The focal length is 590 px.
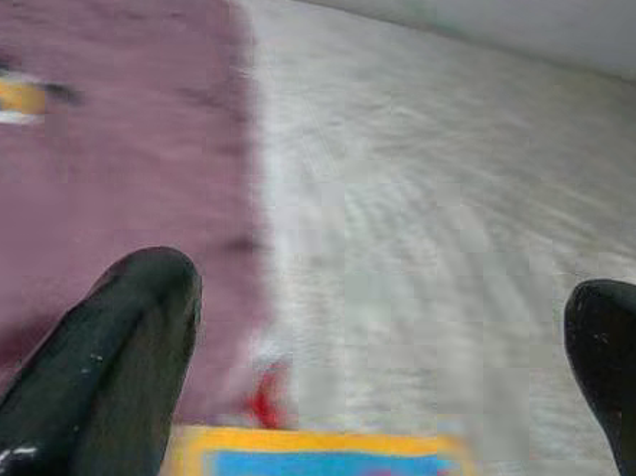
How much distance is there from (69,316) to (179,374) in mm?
24

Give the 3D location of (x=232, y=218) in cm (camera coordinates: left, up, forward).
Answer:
(7.0, 1.6, 49.0)

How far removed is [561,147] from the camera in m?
0.961

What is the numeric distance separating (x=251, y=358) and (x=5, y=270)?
0.173 m

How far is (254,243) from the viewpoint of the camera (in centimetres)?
47.2

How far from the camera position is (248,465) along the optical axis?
307 mm

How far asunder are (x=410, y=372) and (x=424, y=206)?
0.873 feet

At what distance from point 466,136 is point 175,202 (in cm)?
53.5

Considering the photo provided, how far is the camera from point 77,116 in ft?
1.918

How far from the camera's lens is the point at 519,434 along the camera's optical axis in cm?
41.1

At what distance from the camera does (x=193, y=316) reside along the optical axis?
0.342 ft

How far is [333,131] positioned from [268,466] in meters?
0.529

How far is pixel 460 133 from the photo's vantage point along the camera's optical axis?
89.0 centimetres

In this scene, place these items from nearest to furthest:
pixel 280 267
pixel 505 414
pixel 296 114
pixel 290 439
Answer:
pixel 290 439
pixel 505 414
pixel 280 267
pixel 296 114

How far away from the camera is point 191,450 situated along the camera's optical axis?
0.300 metres

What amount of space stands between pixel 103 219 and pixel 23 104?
213 millimetres

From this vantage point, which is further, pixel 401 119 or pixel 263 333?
pixel 401 119

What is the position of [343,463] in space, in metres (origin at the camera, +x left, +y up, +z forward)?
(-0.015, -0.131, 0.334)

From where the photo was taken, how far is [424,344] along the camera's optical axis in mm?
466

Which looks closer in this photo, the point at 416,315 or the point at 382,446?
the point at 382,446

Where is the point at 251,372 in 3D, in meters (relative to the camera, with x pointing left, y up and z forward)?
(0.040, -0.083, 0.360)

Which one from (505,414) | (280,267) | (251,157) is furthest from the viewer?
(251,157)

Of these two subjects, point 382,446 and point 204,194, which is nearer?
point 382,446
